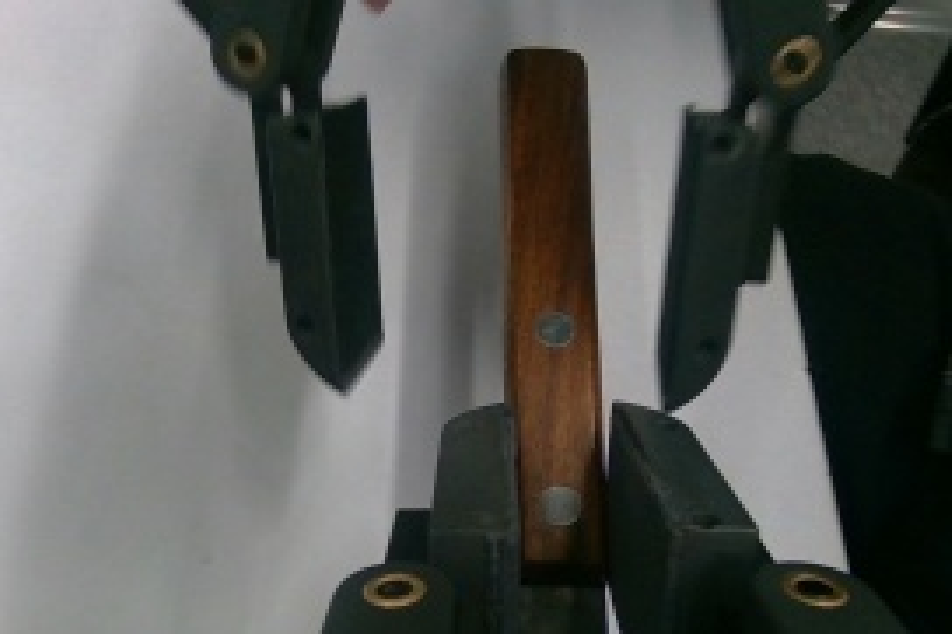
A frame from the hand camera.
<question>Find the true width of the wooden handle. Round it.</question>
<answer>Edge to edge, the wooden handle spans 1 cm.</answer>
